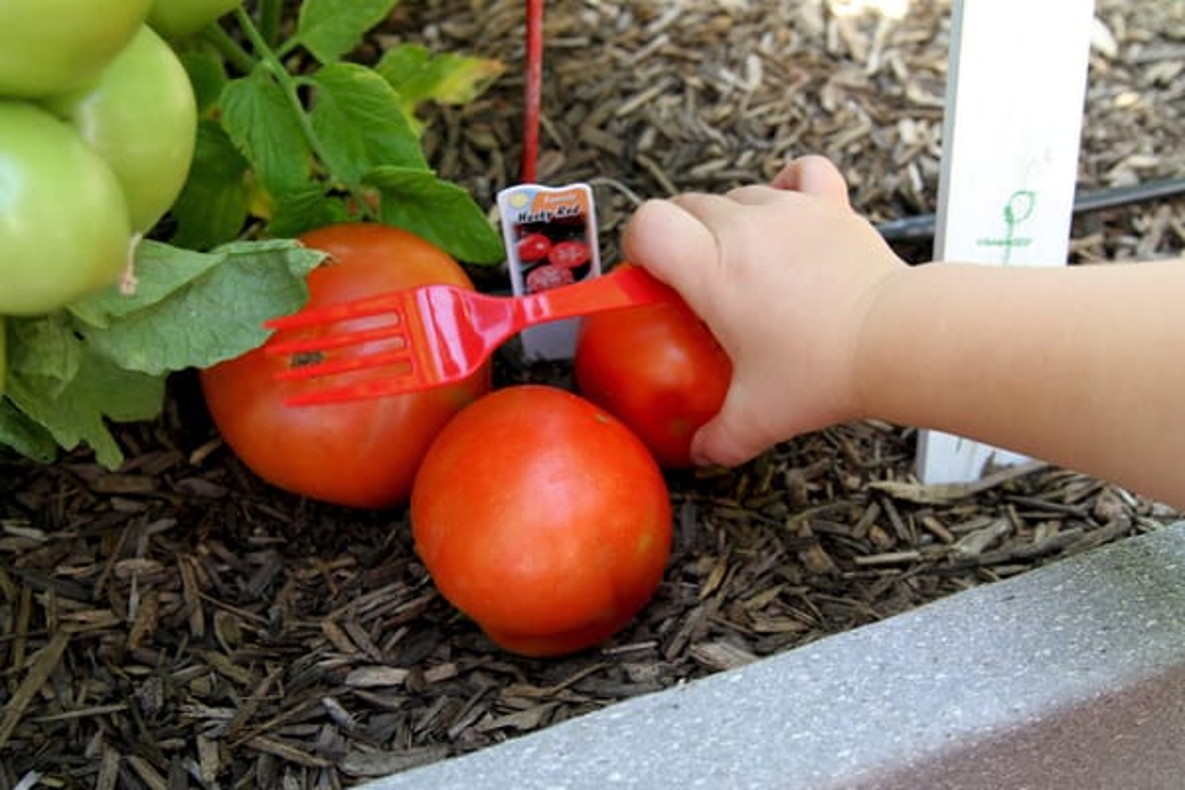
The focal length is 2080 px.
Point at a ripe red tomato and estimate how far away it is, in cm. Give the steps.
Location: (340, 429)
Endpoints: (297, 492), (403, 232)
Size in pixels = sqrt((403 - 297)**2 + (492 - 232)**2) = 281 px
Real size ~ 8.4 cm
Distance = focal length * real size / size in pixels = 2080 * 8.4 / 281 = 62.2 cm
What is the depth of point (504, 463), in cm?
57.7
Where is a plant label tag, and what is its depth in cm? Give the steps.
Location: (550, 253)
Endpoints: (548, 186), (552, 358)
Size in pixels = sqrt((552 - 548)**2 + (358 - 186)**2) = 172 px
Real size ~ 5.5 cm
Distance = focal length * real size / size in pixels = 2080 * 5.5 / 172 = 66.5 cm
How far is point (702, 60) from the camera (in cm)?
78.6
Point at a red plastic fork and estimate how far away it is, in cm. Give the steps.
Location: (439, 332)
Endpoints: (269, 352), (664, 285)
Size in pixels = sqrt((664 - 269)**2 + (352 - 285)**2) = 401 px
Real size ~ 11.6 cm
Distance = focal length * real size / size in pixels = 2080 * 11.6 / 401 = 60.2 cm
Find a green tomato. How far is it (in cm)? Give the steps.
Location: (139, 123)
Endpoints: (141, 26), (155, 224)
Size in pixels = sqrt((155 - 141)**2 + (224 - 26)**2) = 198 px
Real size ~ 4.9 cm
Distance = focal length * real size / size in pixels = 2080 * 4.9 / 198 = 51.5 cm
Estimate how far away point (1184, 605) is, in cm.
53.0
